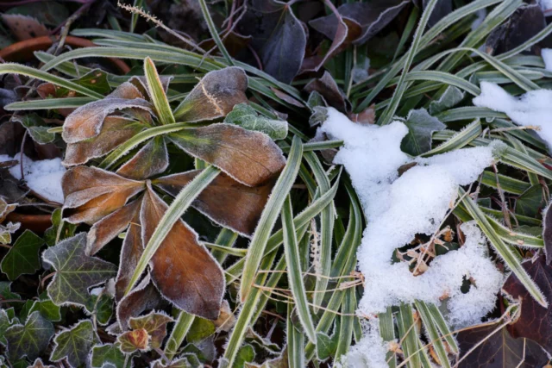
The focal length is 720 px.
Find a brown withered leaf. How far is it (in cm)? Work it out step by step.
Location: (183, 263)
Edges: (145, 194), (214, 318)
Span in the image = √((214 − 145)² + (318 − 194)²) = 142 px
Real span ≈ 8.7 cm
Depth = focal length × real span ÷ span in the image = 720 × 8.7 ÷ 142 = 44.1 cm
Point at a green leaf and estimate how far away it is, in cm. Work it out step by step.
Location: (75, 271)
Edges: (72, 303), (78, 233)
Span in the image = √((78 − 72)² + (303 − 233)²) = 70 px
Real span ≈ 4.5 cm
Depth = focal length × real span ÷ span in the image = 720 × 4.5 ÷ 70 = 46.3 cm
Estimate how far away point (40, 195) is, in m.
0.518
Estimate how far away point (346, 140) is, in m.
0.508
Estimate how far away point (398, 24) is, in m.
0.620
